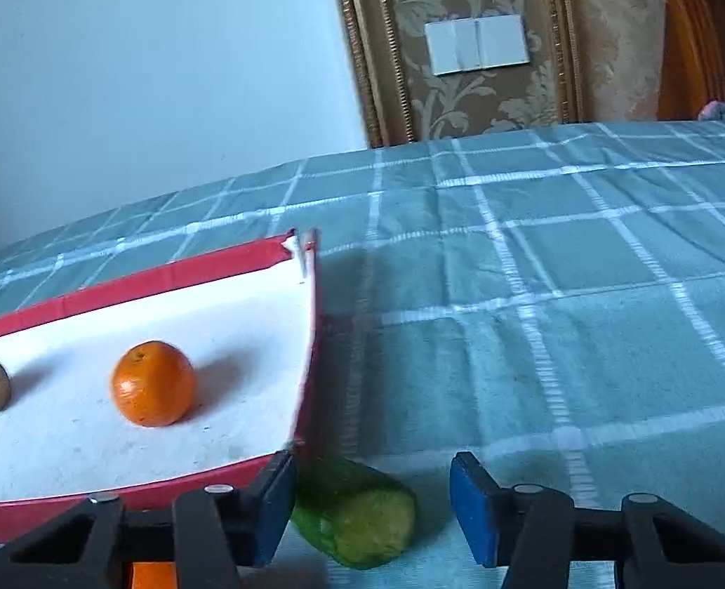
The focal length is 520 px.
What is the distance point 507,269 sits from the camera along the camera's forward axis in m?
0.305

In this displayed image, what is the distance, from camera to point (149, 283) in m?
0.326

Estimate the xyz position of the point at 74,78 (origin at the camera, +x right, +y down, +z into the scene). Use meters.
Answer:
(-0.480, -0.370, 0.731)

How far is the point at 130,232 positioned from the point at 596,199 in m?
0.466

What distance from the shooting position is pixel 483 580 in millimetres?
141

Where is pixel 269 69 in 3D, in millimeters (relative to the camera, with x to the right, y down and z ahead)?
(-153, -372, 799)

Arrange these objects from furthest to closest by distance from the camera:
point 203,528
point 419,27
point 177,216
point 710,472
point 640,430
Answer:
point 419,27
point 177,216
point 640,430
point 710,472
point 203,528

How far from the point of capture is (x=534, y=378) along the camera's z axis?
0.218 meters

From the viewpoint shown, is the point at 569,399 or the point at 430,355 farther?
the point at 430,355

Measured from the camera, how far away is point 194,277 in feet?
1.069

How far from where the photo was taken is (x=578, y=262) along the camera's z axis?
0.970 feet

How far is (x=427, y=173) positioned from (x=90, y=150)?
62.1 centimetres

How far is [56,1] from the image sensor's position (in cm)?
66.6

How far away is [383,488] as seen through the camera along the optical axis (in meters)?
0.152

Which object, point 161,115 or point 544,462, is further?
point 161,115

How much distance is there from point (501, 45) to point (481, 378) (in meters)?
0.734

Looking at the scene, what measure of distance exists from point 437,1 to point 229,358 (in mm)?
700

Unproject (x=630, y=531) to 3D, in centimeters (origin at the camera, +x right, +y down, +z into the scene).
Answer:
(4.3, 3.7, 6.9)

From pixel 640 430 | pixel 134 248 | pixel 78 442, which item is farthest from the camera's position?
pixel 134 248

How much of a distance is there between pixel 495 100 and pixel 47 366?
2.519 feet

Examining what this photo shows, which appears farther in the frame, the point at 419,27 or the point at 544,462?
the point at 419,27

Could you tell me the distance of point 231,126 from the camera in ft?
2.717

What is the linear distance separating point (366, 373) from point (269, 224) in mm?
243
